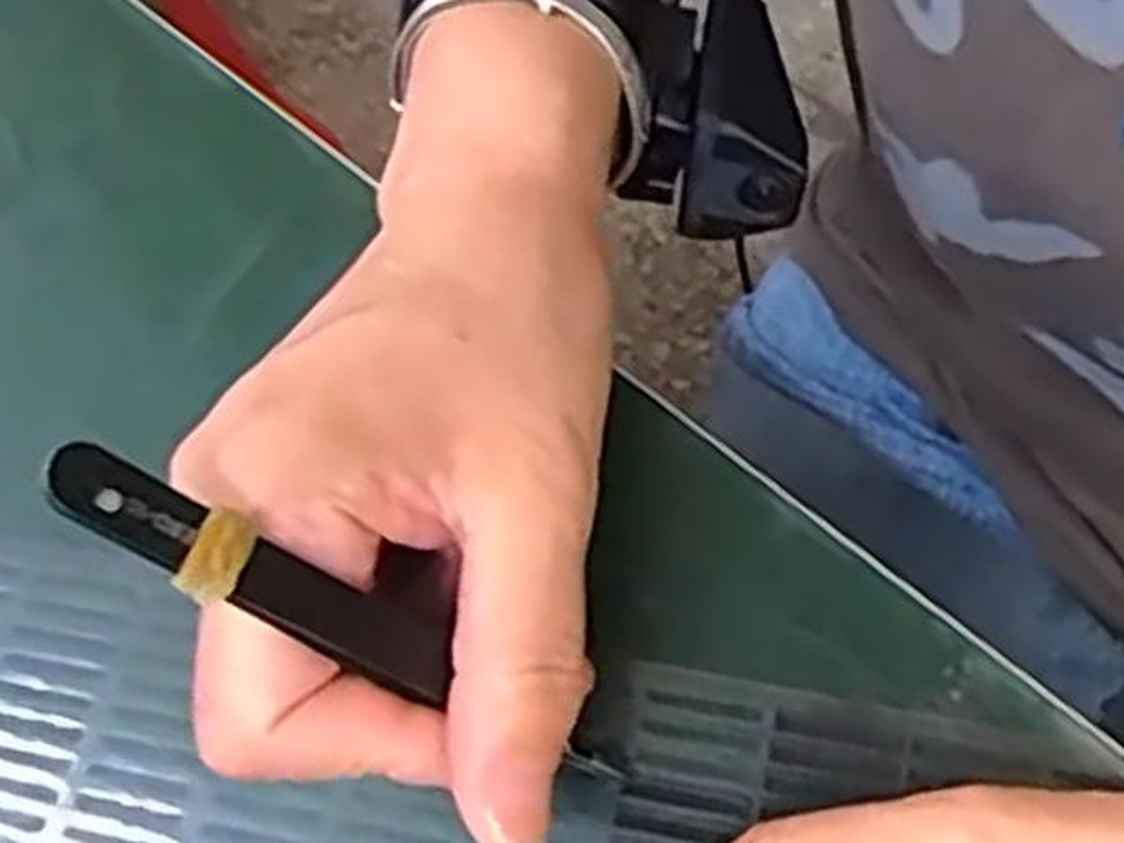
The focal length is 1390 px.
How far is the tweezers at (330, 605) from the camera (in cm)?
22.8
